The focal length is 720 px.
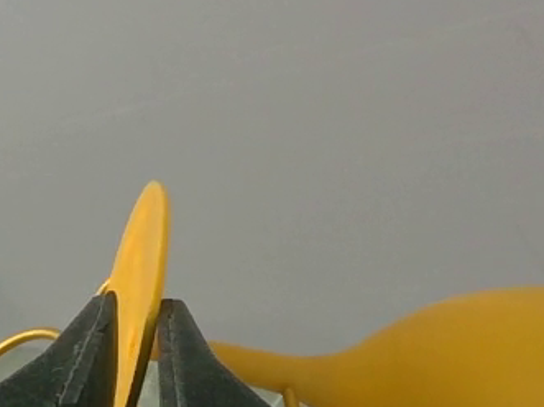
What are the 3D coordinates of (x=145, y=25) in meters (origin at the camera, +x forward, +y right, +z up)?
(0.386, -0.070, 0.097)

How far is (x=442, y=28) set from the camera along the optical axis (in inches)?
12.91

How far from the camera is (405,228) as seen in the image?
0.44 meters

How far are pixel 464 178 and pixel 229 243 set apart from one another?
0.19 m

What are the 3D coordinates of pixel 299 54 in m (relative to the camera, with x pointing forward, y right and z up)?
(0.365, 0.012, 0.074)

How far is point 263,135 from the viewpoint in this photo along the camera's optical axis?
0.42 metres

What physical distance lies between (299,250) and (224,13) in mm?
191

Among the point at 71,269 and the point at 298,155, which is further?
the point at 71,269

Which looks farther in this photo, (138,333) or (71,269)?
(71,269)

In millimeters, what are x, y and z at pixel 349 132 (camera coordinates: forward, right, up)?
(395, 39, 38)

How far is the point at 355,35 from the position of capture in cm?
34.5

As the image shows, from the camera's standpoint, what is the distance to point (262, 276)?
53.9 cm

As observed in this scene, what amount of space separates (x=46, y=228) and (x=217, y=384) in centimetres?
54.6

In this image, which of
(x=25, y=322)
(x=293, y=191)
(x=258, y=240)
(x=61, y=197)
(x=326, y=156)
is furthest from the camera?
(x=25, y=322)

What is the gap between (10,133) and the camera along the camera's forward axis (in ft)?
1.69

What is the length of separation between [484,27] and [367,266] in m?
0.20

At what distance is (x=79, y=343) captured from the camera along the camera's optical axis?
109 mm

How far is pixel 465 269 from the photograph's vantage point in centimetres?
44.8

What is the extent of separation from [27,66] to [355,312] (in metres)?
0.29

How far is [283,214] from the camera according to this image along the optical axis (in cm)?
47.3

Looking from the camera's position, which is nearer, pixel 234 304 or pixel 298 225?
pixel 298 225

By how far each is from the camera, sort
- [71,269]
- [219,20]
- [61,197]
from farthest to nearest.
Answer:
[71,269] → [61,197] → [219,20]
